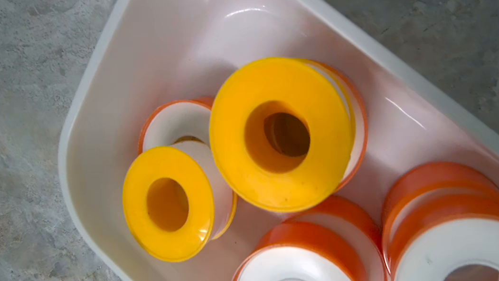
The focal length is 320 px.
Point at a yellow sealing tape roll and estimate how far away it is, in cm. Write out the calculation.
Location: (283, 175)
Opposite edges: (286, 58), (286, 211)
Apparent size = 211 - 58 = 153 px
Physical size ≈ 5.9 cm
Distance from the camera = focal length · physical size / apparent size = 320 · 5.9 / 153 = 12.3 cm
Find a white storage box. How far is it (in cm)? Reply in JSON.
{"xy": [210, 10], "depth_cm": 19.0}
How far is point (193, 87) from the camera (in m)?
0.21
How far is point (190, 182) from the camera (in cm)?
16.9
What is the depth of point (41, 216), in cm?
26.6
